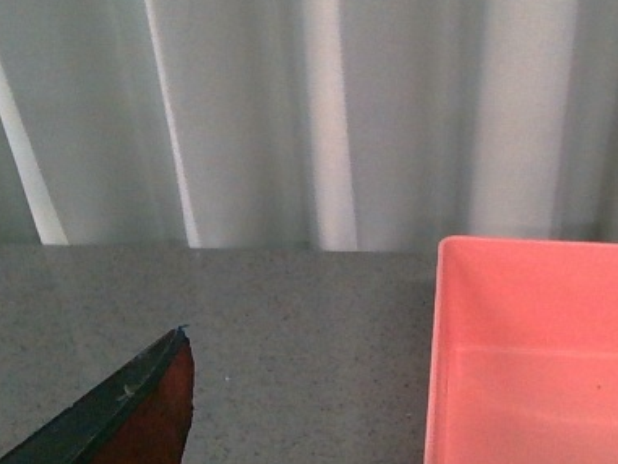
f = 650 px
Q: I need to center on the bin seen at [607, 424]. Shift left or right? Tell me briefly.
A: Should be right.
Q: In the image, to point at the bin seen at [607, 424], up or down for the end effector? Tell me briefly.
A: Move down in the image.
Q: Forward gap along the approach axis between gripper tips and the bin seen at [607, 424]? Tell me briefly.
A: 0.248 metres more.
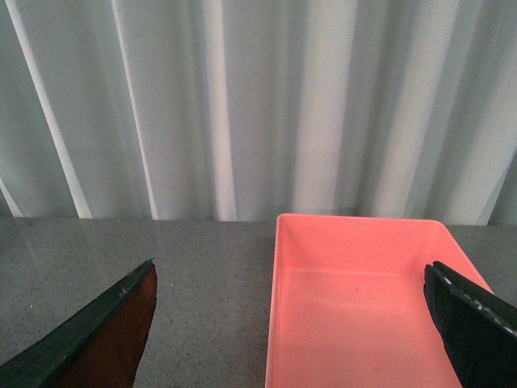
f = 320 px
Q: I need to center on the bin seen at [363, 308]. Shift left or right? Tell me briefly.
A: Should be right.
Q: In the image, to point at the bin seen at [363, 308], up or down for the end effector? Tell me briefly.
A: Move down in the image.
Q: Forward gap along the approach axis between gripper tips and the bin seen at [363, 308]? Tell me briefly.
A: 0.247 metres more.
